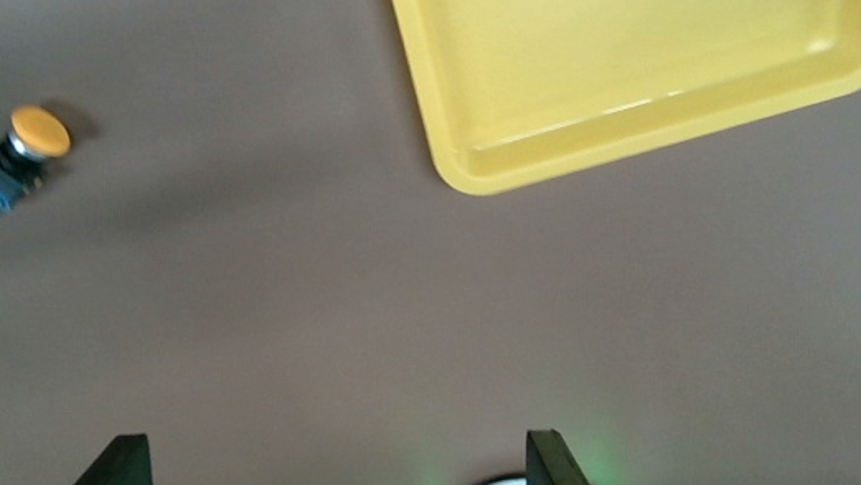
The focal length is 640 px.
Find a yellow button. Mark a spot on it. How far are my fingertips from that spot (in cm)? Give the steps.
Where the fingertips would meet: at (339, 444), depth ≈ 16.4 cm
Yellow button: at (42, 134), depth ≈ 41.8 cm
Forward = object depth - fingertip depth = 41.8 - 16.4 = 25.4 cm
Right of the fingertips ≈ -21.3 cm
Down from the fingertips ≈ -11.1 cm
Total distance = sqrt(forward^2 + right^2 + down^2) = sqrt(25.4^2 + (-21.3)^2 + (-11.1)^2) = 35.0 cm
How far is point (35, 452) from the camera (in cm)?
58.3
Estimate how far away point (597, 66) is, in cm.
45.6
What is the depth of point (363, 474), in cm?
63.3
